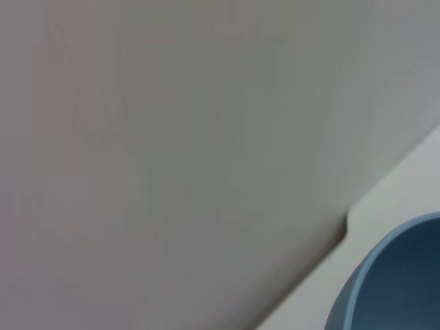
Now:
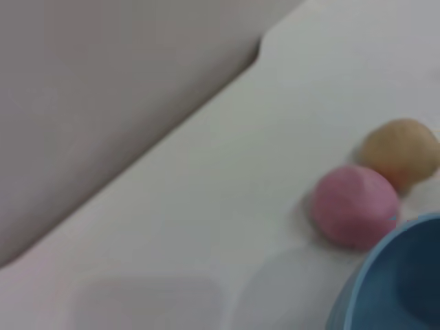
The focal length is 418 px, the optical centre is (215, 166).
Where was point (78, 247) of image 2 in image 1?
out of view
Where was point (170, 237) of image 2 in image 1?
out of view
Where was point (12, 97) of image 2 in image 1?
[130, 298]
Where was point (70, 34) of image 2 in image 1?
[181, 237]
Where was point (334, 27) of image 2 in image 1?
[422, 199]
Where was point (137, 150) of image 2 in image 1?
out of view
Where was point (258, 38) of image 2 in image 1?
[344, 215]
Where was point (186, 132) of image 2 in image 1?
[285, 318]
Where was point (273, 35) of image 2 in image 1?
[360, 211]
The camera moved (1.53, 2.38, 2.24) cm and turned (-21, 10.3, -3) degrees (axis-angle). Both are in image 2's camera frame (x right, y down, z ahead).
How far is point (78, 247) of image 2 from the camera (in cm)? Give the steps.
In image 1: out of view, so can't triangulate
Depth: about 32.8 cm
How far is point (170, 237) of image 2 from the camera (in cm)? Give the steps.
In image 1: out of view, so can't triangulate
Depth: about 33.0 cm
